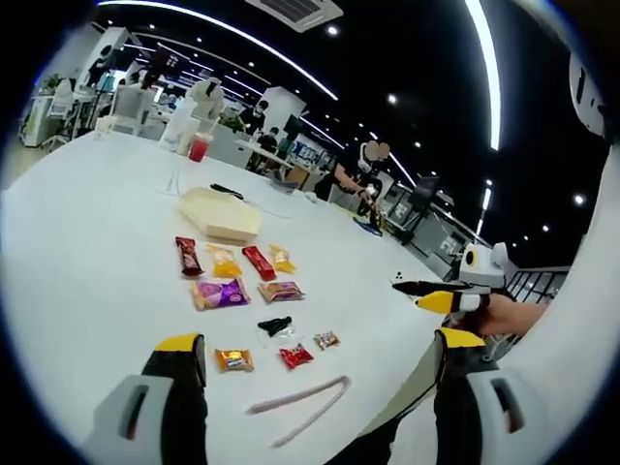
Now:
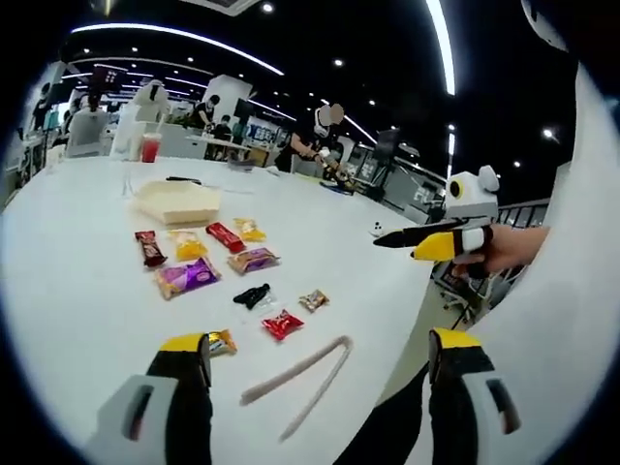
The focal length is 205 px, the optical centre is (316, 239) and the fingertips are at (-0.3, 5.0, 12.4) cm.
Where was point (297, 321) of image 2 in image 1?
[309, 355]
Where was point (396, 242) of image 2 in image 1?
[410, 290]
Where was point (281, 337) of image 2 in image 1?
[293, 366]
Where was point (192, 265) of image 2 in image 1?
[227, 285]
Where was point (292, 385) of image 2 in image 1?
[293, 407]
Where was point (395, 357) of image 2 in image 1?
[384, 401]
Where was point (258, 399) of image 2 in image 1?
[261, 413]
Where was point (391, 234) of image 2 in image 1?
[408, 283]
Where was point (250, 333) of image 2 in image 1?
[267, 357]
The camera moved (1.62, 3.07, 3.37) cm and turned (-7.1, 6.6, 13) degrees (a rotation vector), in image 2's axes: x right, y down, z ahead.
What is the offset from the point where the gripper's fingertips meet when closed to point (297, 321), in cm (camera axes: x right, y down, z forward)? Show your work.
Same point in image 1: (309, 355)
Lens distortion: too large to triangulate
Depth by eye: about 23.0 cm
Right of the camera: about -2.2 cm
Down from the camera: about 9.8 cm
Offset = (right, down, depth) - fingertips = (-2.2, 9.8, 23.0) - (-0.3, 5.0, 12.4) = (-1.9, 4.8, 10.6) cm
Between the fingers? no
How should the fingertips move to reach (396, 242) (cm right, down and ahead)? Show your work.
Same point in image 1: (410, 290)
Lens distortion: too large to triangulate
Depth by eye: about 28.0 cm
Right of the camera: about 11.6 cm
Down from the camera: about 0.5 cm
Offset = (right, down, depth) - fingertips = (11.6, 0.5, 28.0) - (-0.3, 5.0, 12.4) = (11.9, -4.5, 15.6) cm
Between the fingers? no
